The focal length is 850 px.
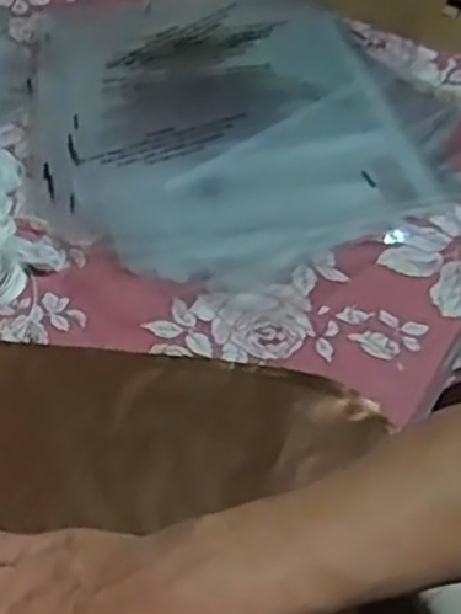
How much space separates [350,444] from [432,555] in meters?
0.097

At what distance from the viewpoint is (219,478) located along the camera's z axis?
42.0 cm

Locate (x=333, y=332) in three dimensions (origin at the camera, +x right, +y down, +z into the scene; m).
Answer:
(0.054, 0.014, 0.469)

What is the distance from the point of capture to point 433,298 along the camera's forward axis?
486 millimetres

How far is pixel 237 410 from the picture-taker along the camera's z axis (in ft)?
1.445

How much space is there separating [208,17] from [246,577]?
0.427 metres

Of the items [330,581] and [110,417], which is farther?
[110,417]

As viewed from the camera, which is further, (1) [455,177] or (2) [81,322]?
(1) [455,177]

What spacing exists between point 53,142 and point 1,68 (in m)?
0.089

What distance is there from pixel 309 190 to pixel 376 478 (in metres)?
0.219

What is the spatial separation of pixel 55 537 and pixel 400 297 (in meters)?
0.231

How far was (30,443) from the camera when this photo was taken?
1.355ft

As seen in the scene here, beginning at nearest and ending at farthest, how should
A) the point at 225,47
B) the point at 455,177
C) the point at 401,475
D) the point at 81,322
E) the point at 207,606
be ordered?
1. the point at 207,606
2. the point at 401,475
3. the point at 81,322
4. the point at 455,177
5. the point at 225,47

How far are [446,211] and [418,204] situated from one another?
0.057 ft

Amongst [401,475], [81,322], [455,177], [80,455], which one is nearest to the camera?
[401,475]

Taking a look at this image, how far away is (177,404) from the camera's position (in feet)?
1.433

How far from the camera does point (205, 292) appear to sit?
19.07 inches

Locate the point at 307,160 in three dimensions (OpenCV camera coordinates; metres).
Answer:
(0.046, -0.089, 0.535)

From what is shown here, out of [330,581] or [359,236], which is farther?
[359,236]

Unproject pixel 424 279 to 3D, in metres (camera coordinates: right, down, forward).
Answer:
(0.106, -0.015, 0.494)

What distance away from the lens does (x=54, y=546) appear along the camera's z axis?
0.365 meters

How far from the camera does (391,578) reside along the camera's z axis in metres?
0.337

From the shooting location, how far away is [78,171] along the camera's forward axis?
1.727 ft
